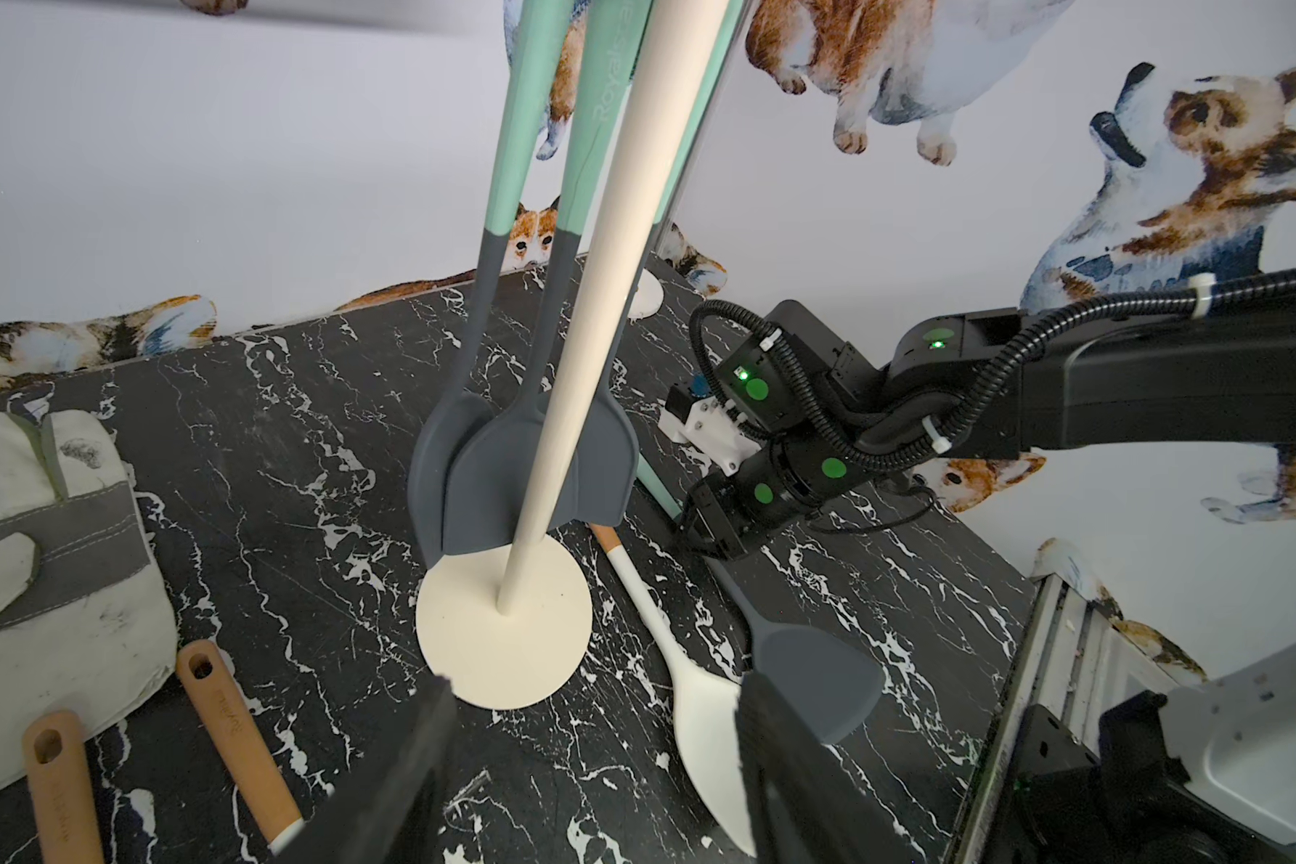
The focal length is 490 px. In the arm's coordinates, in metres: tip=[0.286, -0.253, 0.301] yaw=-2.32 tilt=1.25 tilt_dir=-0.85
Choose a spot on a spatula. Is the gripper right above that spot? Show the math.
Spatula: pixel (462, 412)
Going straight down, the gripper lands at: (466, 853)
Error right in the image ≈ -0.048 m
Error up in the image ≈ 0.169 m
Image right, in the arm's axes = (cos(yaw), sin(yaw)) = (cos(-2.32), sin(-2.32)) = (-0.681, -0.732)
Image up, in the arm's axes = (-sin(yaw), cos(yaw)) = (0.732, -0.681)
Move = error right × image right + error up × image up = -0.048 × (-0.681, -0.732) + 0.169 × (0.732, -0.681) = (0.156, -0.080) m
New position = tip + move = (0.286, -0.253) + (0.156, -0.080) = (0.442, -0.333) m
Distance to move = √(0.156² + (-0.080)²) = 0.175 m
Lined up (within 0.02 m)? 0.175 ≥ 0.02, so no
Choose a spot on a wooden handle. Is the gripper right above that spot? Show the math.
Wooden handle: pixel (55, 754)
Going straight down, the gripper lands at: (466, 853)
Error right in the image ≈ -0.228 m
Error up in the image ≈ 0.035 m
Image right, in the arm's axes = (cos(yaw), sin(yaw)) = (cos(-2.32), sin(-2.32)) = (-0.681, -0.732)
Image up, in the arm's axes = (-sin(yaw), cos(yaw)) = (0.732, -0.681)
Move = error right × image right + error up × image up = -0.228 × (-0.681, -0.732) + 0.035 × (0.732, -0.681) = (0.181, 0.143) m
New position = tip + move = (0.286, -0.253) + (0.181, 0.143) = (0.467, -0.110) m
Distance to move = √(0.181² + 0.143²) = 0.231 m
Lined up (within 0.02 m)? 0.231 ≥ 0.02, so no
